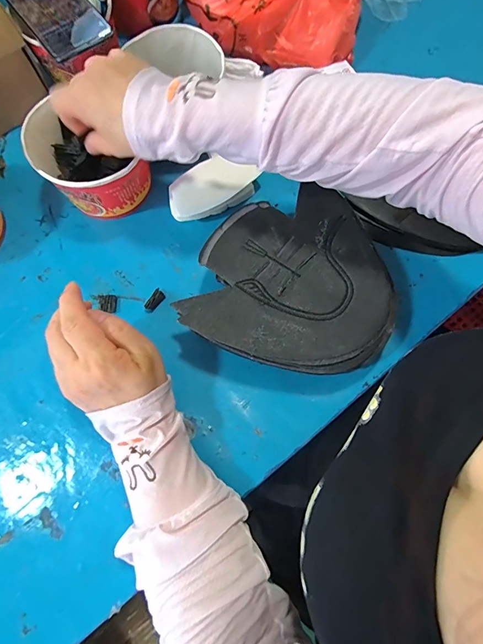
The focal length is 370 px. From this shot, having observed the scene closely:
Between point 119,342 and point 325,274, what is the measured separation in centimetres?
18.9

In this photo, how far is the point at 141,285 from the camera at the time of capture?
1.315 ft

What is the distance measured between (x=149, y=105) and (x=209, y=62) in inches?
7.48

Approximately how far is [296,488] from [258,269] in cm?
25.9

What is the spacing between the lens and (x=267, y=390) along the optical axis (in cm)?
37.2

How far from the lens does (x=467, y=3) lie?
0.500m

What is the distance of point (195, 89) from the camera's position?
0.271m

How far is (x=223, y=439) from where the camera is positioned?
1.175 ft

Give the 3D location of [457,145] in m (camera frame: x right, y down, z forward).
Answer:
(0.135, -0.111, 0.224)

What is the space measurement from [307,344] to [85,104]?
272 mm

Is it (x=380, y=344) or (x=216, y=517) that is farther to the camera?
(x=380, y=344)

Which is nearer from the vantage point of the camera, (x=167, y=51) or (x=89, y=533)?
(x=89, y=533)

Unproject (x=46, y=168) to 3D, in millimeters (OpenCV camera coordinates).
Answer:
(-198, -156, 366)

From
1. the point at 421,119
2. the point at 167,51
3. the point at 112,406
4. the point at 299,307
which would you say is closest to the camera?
the point at 421,119

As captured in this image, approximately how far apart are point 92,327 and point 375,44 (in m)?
0.538

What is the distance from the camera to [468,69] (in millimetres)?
496

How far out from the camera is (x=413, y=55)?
490 mm

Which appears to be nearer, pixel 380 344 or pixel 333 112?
pixel 333 112

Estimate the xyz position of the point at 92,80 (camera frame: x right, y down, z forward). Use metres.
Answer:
(-0.121, -0.196, 0.289)

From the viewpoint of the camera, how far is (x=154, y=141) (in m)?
0.294

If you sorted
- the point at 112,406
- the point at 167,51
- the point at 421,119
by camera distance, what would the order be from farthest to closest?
the point at 167,51 > the point at 112,406 > the point at 421,119

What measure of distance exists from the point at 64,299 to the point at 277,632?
11.47 inches

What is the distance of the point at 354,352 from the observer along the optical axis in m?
0.324
